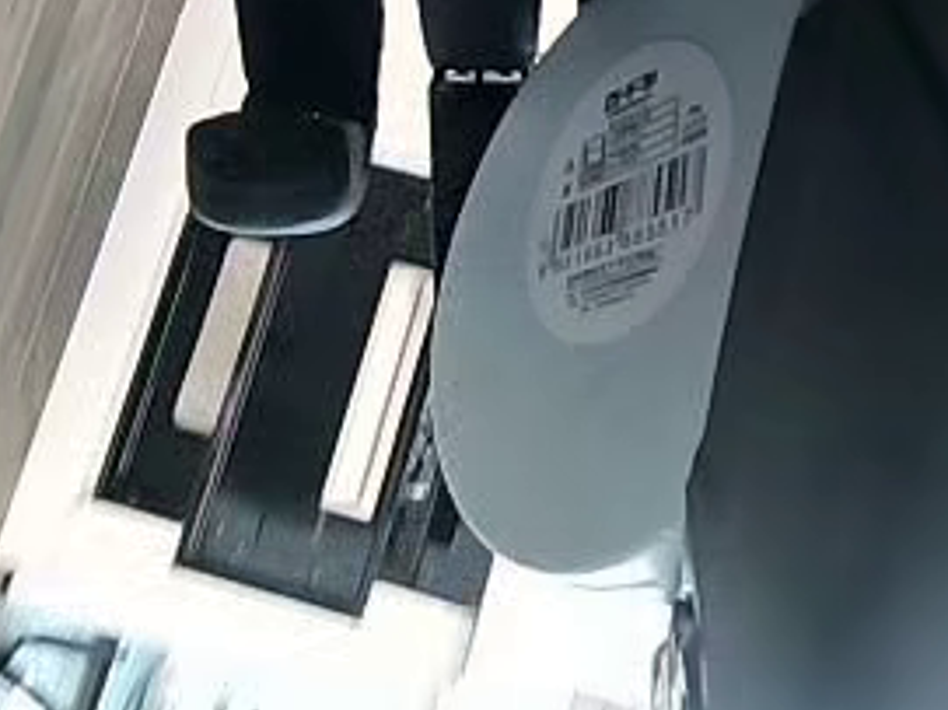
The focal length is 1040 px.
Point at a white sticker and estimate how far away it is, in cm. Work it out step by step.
Position in the image: (638, 159)
Edge pixels: (584, 339), (677, 42)
Apparent size = sqrt((677 - 584)^2 + (339 - 42)^2) = 311 px
Physical size ≈ 2.8 cm
Depth = focal length * physical size / apparent size = 1040 * 2.8 / 311 = 9.4 cm
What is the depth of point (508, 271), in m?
0.109
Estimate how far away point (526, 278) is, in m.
0.105
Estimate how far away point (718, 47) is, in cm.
8.8
